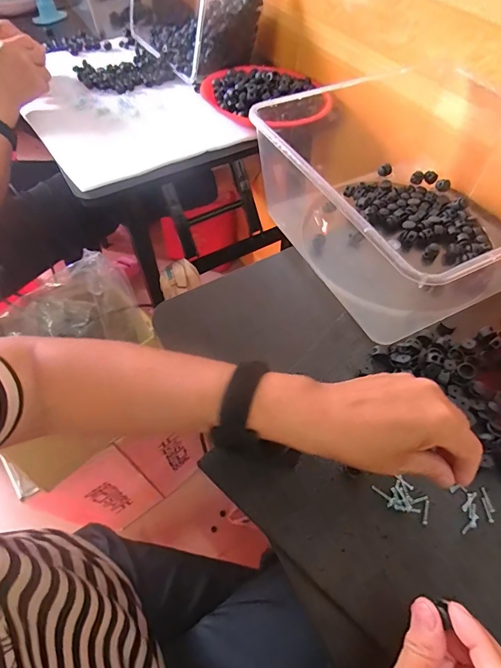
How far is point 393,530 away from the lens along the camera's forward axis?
323 millimetres

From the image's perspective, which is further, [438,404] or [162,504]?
[162,504]

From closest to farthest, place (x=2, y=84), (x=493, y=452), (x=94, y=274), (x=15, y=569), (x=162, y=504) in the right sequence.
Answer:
(x=15, y=569) < (x=493, y=452) < (x=94, y=274) < (x=2, y=84) < (x=162, y=504)

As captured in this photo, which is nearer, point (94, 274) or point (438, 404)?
point (438, 404)

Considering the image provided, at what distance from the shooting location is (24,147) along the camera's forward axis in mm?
946

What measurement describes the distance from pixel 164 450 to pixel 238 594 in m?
0.426

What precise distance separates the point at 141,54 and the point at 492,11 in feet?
2.273

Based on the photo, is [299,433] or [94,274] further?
[94,274]

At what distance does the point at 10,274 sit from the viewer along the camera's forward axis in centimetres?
72.5

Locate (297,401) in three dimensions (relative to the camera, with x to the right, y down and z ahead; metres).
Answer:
(0.032, 0.046, 0.266)

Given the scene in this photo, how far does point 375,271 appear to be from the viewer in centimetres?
51.0

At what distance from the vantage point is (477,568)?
308 millimetres

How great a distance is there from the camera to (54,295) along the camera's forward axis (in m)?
0.575

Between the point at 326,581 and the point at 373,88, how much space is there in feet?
2.667

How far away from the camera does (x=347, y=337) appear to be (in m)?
0.424

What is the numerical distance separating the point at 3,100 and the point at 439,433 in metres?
0.833

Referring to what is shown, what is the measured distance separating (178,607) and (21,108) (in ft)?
2.694

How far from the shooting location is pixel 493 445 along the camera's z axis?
0.351m

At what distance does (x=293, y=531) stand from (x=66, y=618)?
0.172 meters

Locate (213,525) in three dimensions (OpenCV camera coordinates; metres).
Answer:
(-0.096, 0.493, 1.001)

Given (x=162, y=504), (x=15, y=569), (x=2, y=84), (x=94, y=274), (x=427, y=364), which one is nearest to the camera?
(x=15, y=569)

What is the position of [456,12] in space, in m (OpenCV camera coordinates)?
(0.269, -0.421, 0.510)

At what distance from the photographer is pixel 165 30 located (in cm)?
84.8
